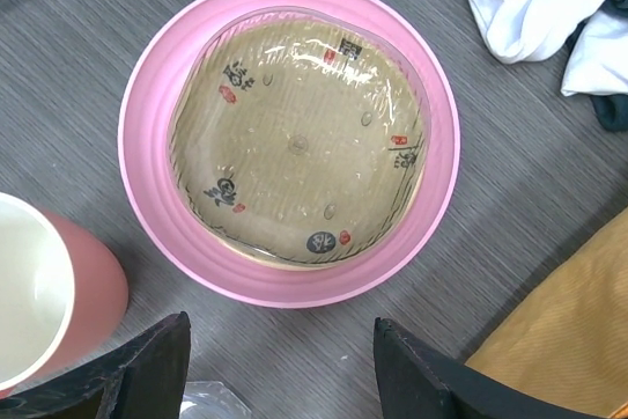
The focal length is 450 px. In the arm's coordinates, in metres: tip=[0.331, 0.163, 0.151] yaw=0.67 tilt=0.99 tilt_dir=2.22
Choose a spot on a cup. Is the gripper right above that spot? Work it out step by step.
Cup: pixel (23, 292)
Where the gripper would land: (276, 327)
Error right in the picture ≈ -0.149 m
Error up in the picture ≈ 0.020 m
Picture right, in the arm's axes = (cos(yaw), sin(yaw)) = (cos(0.67), sin(0.67)) = (0.784, 0.621)
Picture up, in the arm's axes = (-sin(yaw), cos(yaw)) = (-0.621, 0.784)
Move = error right × picture right + error up × picture up = -0.149 × (0.784, 0.621) + 0.020 × (-0.621, 0.784) = (-0.129, -0.077) m
Goal = tip + move = (0.331, 0.163) + (-0.129, -0.077) = (0.202, 0.086) m
Length of the move = √((-0.129)² + (-0.077)²) = 0.150 m
Lined up (within 0.02 m)? 0.150 ≥ 0.02, so no
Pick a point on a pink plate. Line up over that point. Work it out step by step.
Pink plate: pixel (164, 65)
Where the gripper would land: (276, 327)
Error right in the picture ≈ -0.069 m
Error up in the picture ≈ 0.155 m
Picture right, in the arm's axes = (cos(yaw), sin(yaw)) = (cos(0.67), sin(0.67)) = (0.784, 0.621)
Picture up, in the arm's axes = (-sin(yaw), cos(yaw)) = (-0.621, 0.784)
Move = error right × picture right + error up × picture up = -0.069 × (0.784, 0.621) + 0.155 × (-0.621, 0.784) = (-0.150, 0.079) m
Goal = tip + move = (0.331, 0.163) + (-0.150, 0.079) = (0.181, 0.242) m
Length of the move = √((-0.150)² + 0.079²) = 0.170 m
Lined up to begin with (within 0.02 m)? 0.170 ≥ 0.02, so no
